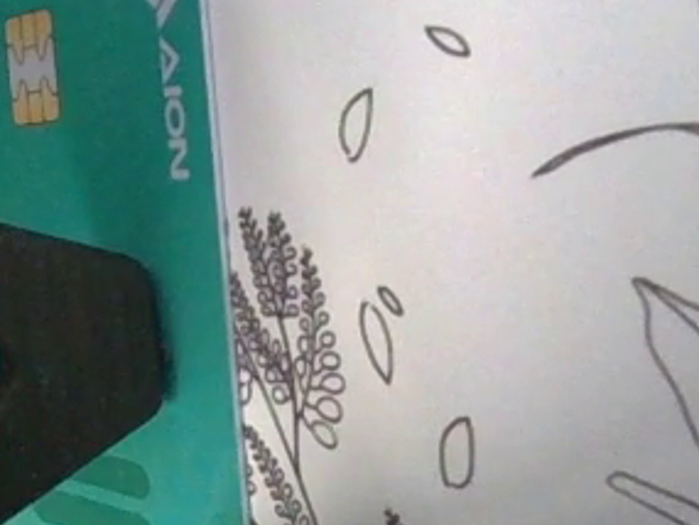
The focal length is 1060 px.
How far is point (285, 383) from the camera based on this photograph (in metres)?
0.087

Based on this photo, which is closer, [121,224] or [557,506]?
[557,506]

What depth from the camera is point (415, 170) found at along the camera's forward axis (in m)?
0.075

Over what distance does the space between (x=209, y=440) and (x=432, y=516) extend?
2.5cm

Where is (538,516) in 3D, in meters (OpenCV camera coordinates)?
(0.012, 0.017, 0.072)

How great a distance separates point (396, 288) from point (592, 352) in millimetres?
16

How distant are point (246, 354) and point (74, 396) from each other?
0.016 metres

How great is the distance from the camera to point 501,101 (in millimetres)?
70

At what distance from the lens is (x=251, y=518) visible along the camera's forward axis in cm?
9.3

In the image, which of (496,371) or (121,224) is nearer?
(496,371)

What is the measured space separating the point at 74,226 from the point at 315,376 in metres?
0.033

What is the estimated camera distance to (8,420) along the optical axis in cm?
8.9

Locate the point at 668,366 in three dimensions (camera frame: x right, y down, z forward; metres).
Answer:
(0.018, 0.006, 0.065)

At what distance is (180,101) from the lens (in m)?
0.090

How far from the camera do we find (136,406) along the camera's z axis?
0.312ft

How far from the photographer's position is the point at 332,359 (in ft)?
0.274

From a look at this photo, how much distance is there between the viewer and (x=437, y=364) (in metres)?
0.076

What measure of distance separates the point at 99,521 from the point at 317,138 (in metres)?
0.050

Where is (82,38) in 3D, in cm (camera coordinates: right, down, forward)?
(-2.5, -2.1, 9.8)
